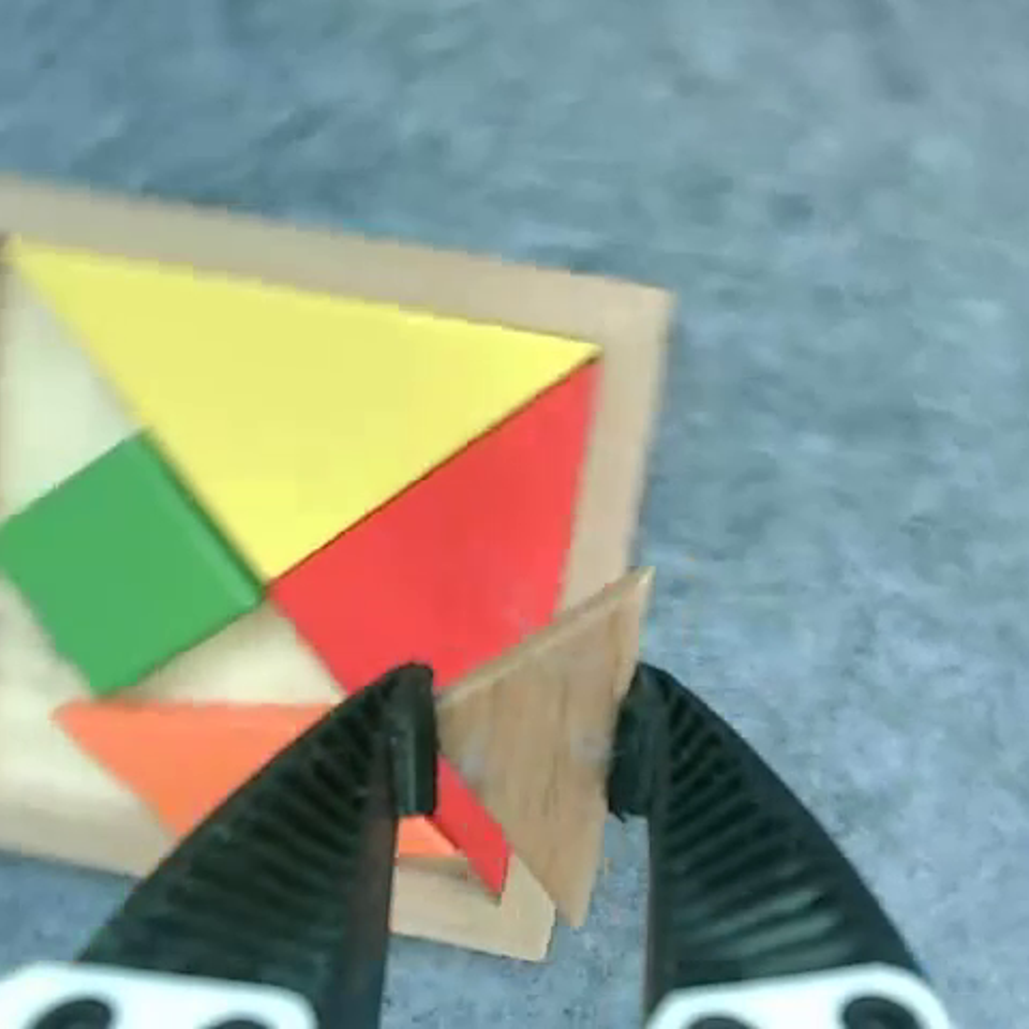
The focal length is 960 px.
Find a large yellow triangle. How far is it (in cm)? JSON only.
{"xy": [301, 406], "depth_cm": 15.6}
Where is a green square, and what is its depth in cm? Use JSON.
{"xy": [118, 562], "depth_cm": 16.3}
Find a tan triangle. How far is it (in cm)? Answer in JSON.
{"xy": [504, 744], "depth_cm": 11.7}
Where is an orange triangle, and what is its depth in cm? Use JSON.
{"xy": [181, 755], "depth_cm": 17.0}
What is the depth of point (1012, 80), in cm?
14.9
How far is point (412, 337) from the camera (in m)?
0.153
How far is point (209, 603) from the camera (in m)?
0.163
